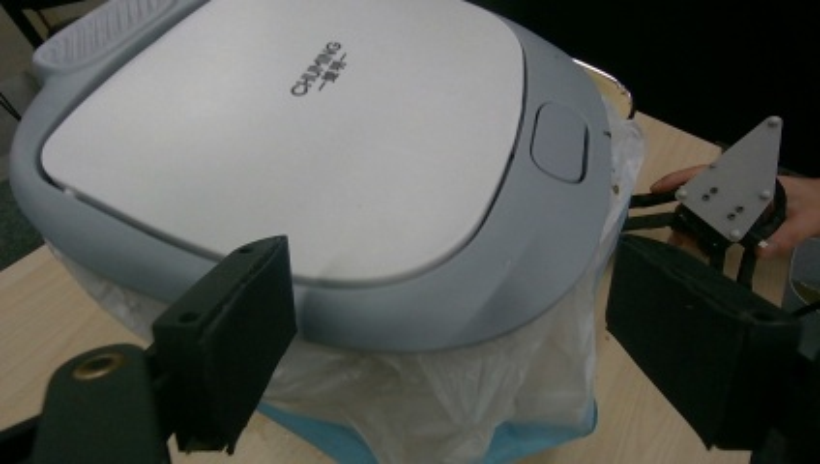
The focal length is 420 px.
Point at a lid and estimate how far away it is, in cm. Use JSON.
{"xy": [308, 118], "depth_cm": 15.3}
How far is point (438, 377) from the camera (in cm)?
12.2
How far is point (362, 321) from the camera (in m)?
0.11
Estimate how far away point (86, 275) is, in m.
0.13
